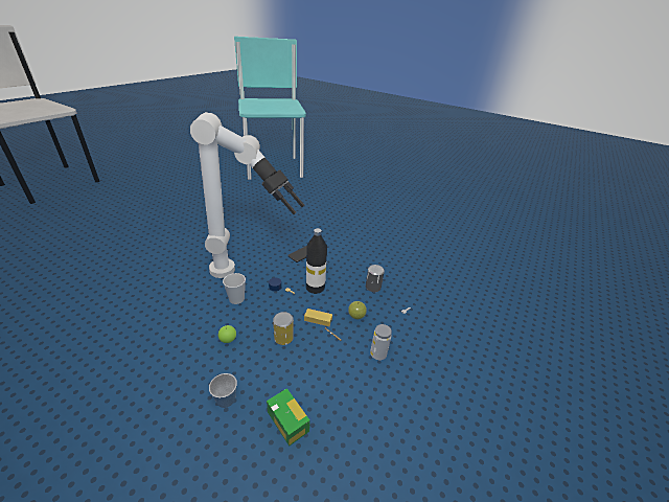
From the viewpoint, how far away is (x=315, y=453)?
100.8cm

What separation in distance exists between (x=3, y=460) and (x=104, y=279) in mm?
761

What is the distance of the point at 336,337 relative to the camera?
4.454ft

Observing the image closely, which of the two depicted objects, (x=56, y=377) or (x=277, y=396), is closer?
(x=277, y=396)

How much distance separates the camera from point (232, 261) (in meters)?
1.652

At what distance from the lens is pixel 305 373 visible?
122.1cm

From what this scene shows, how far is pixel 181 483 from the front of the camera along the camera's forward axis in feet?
3.034

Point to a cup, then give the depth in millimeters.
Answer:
(224, 388), 1137 millimeters

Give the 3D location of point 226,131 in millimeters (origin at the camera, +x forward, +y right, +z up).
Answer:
(1293, -406, 450)

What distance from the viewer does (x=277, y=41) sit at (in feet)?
7.778

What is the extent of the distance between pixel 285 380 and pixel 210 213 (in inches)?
28.84

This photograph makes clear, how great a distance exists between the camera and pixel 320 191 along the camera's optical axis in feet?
7.876

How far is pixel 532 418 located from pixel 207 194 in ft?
4.667

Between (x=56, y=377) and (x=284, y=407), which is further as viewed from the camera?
(x=56, y=377)

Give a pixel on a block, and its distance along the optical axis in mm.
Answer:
[318, 317], 1403 mm

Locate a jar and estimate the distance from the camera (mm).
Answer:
[381,342], 1225 mm

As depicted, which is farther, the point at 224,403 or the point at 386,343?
the point at 386,343

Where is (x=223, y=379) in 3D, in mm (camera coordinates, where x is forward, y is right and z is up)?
(1119, -362, -416)

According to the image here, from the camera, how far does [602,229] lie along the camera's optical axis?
7.283 feet

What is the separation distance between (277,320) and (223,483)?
0.512m

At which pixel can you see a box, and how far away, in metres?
(287, 416), 1.022 metres
